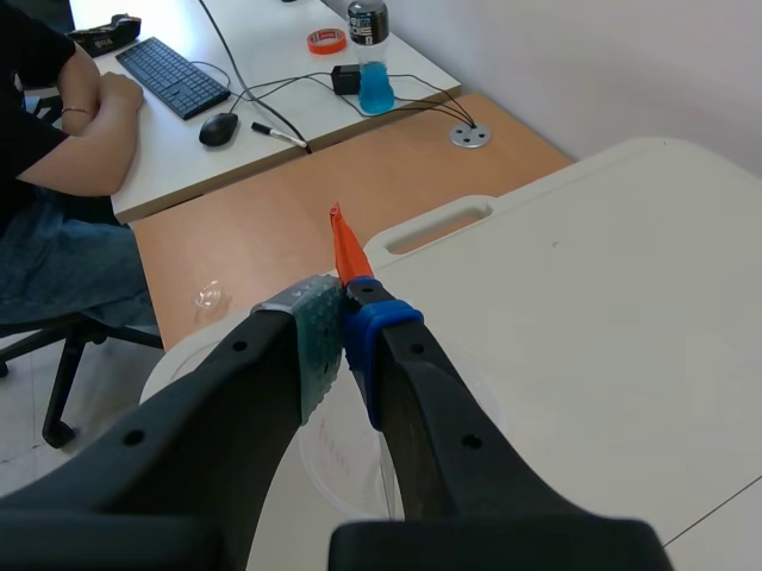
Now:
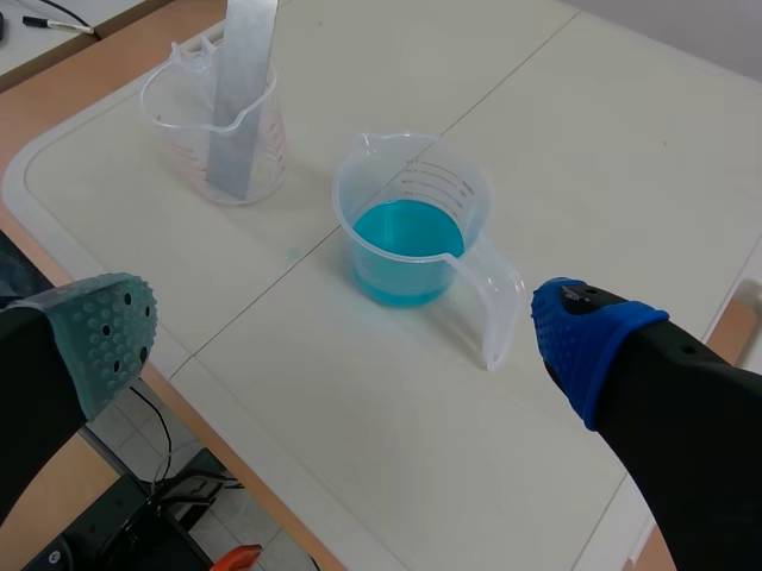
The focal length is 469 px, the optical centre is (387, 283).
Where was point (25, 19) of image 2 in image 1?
[254, 125]
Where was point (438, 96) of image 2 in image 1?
[720, 415]
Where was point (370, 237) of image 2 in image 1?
out of view
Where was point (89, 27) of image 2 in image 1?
[304, 141]
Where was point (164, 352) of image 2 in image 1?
out of view
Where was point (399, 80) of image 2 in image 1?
[659, 366]
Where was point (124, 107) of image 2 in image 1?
hidden
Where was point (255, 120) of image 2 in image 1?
hidden
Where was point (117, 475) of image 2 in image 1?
out of view
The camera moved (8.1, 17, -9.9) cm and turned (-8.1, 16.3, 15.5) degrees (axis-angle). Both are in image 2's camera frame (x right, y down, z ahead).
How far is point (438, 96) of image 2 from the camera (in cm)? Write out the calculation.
In image 1: (720, 415)
Lens distortion: small
Corrected for the turn = (720, 415) rotated by (8.1, -16.3, -15.5) degrees = (557, 271)
Disparity in y = 271 − 96 = 175 px
Pixels from centre = 271 − 283 = -12 px
Depth = (focal length × move down − pixels from centre × move ahead) ÷ disparity = (469 × 17 − (-12) × (-9.9)) ÷ 175 = (7973 − 118.8) ÷ 175 = 7854.2 ÷ 175 = 44.9 cm
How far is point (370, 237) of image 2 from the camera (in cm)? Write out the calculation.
In image 1: out of view, so can't triangulate
Estimated depth ≈ 32.1 cm
